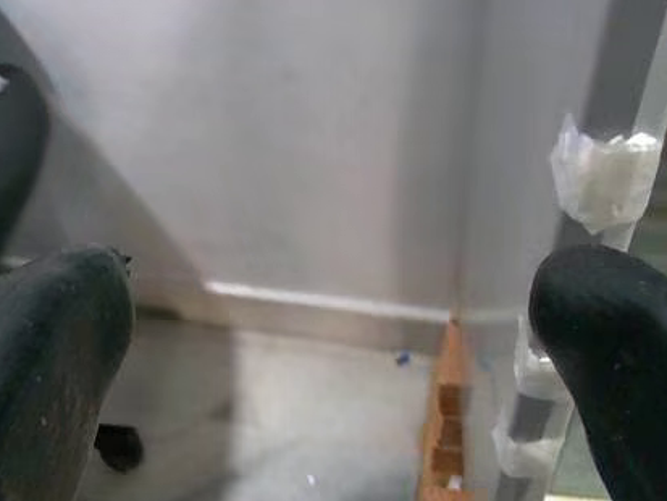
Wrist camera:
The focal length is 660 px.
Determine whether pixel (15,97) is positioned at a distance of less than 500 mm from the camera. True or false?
false
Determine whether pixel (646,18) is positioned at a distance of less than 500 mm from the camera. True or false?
true
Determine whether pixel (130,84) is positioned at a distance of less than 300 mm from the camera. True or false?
false
